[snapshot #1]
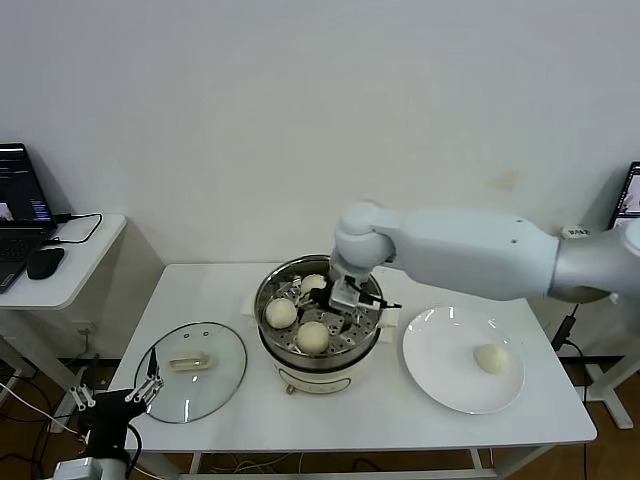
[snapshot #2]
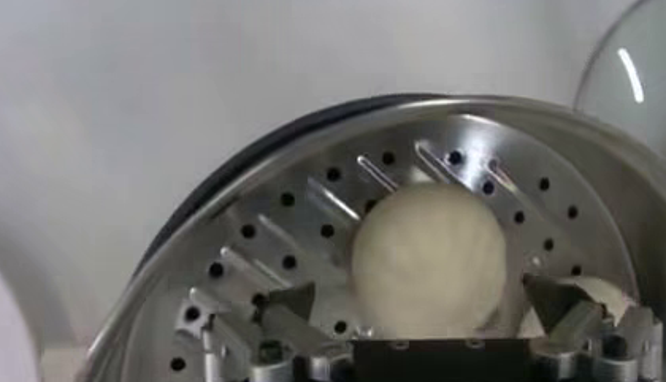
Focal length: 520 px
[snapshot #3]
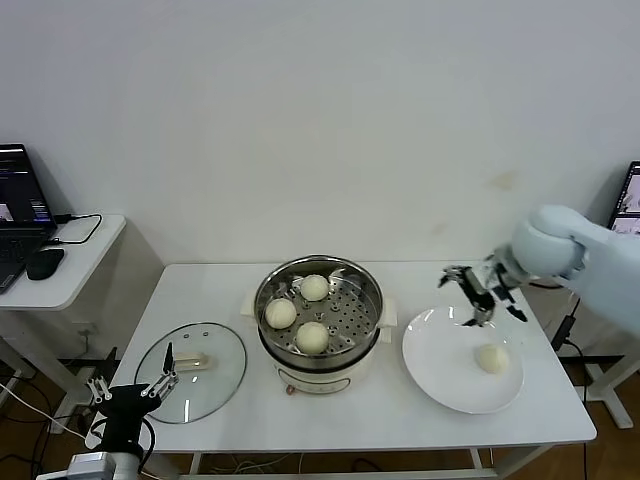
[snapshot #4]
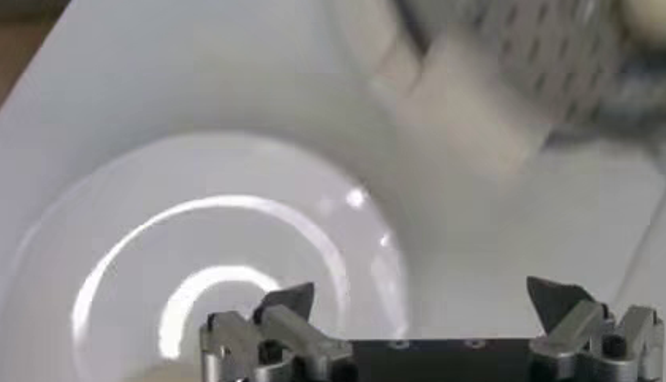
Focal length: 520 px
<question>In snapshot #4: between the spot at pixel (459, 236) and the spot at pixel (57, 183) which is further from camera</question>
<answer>The spot at pixel (459, 236)</answer>
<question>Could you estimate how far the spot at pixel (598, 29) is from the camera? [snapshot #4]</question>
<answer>343 mm</answer>
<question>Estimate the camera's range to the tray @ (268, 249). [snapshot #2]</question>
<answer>254 mm</answer>
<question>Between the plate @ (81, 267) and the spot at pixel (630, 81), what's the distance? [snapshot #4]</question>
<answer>425 mm</answer>
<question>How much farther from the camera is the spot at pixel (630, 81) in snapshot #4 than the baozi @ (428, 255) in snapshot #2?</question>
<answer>124 mm</answer>
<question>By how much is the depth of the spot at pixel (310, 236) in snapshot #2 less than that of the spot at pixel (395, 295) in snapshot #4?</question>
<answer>215 mm</answer>
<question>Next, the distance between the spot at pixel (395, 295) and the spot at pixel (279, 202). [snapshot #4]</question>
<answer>134 mm</answer>
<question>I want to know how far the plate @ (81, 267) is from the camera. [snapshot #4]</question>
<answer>415 mm</answer>
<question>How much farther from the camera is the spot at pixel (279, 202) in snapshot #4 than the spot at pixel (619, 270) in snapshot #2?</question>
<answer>161 mm</answer>
